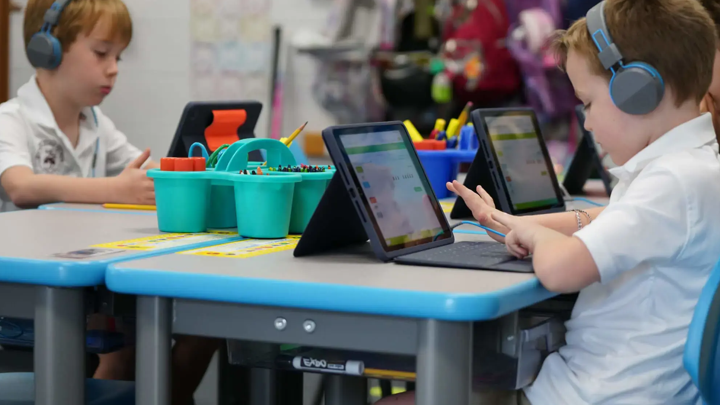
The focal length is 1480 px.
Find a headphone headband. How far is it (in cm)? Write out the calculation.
Location: (627, 77)
Endpoints: (588, 10), (650, 111)
Span in the image = √((650 - 588)² + (111 - 10)²) = 119 px
Real span ≈ 15.3 cm
Distance from the camera = focal length × real span / span in the image = 1480 × 15.3 / 119 = 190.3 cm
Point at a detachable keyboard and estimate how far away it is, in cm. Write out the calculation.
Location: (469, 256)
Endpoints: (398, 256), (531, 260)
Span in the image = √((531 - 398)² + (260 - 256)²) = 133 px
Real span ≈ 17.3 cm
Distance from the camera = focal length × real span / span in the image = 1480 × 17.3 / 133 = 192.5 cm
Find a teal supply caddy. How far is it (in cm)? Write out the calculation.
Location: (239, 192)
Endpoints: (157, 198), (327, 185)
Span in the image = √((327 - 157)² + (198 - 185)²) = 170 px
Real span ≈ 24.8 cm
Distance from the camera = focal length × real span / span in the image = 1480 × 24.8 / 170 = 215.9 cm
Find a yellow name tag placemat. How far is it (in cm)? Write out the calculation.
Location: (168, 240)
Endpoints: (92, 246), (237, 234)
Span in the image = √((237 - 92)² + (246 - 234)²) = 145 px
Real span ≈ 20.4 cm
Distance from the camera = focal length × real span / span in the image = 1480 × 20.4 / 145 = 208.2 cm
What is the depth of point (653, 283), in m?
1.847
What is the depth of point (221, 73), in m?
5.081
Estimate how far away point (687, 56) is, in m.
1.919
